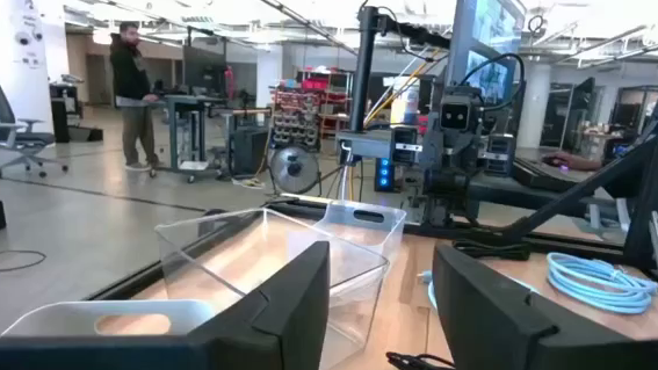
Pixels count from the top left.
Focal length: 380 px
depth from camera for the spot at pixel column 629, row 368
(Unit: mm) approximately 38mm
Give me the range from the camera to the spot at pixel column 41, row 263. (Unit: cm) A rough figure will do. approximately 211cm
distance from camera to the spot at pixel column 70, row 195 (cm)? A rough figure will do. approximately 309cm
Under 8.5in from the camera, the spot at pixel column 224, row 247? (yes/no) no
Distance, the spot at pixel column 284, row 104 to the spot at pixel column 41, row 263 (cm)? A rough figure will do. approximately 220cm
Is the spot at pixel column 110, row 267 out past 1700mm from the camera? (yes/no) yes
